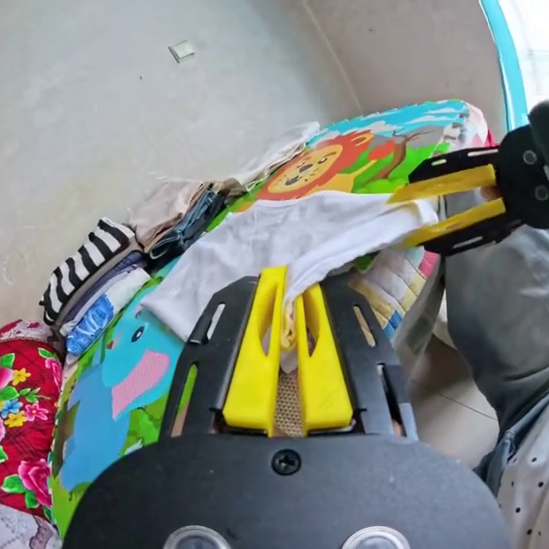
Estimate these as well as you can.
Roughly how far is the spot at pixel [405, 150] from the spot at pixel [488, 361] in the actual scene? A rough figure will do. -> 495 mm
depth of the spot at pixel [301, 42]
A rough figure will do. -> 1291 mm
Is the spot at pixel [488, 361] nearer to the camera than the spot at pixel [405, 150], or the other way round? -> the spot at pixel [488, 361]
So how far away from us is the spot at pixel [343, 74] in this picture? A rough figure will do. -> 1554 mm
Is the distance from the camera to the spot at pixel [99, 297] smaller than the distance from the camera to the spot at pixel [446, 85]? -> yep
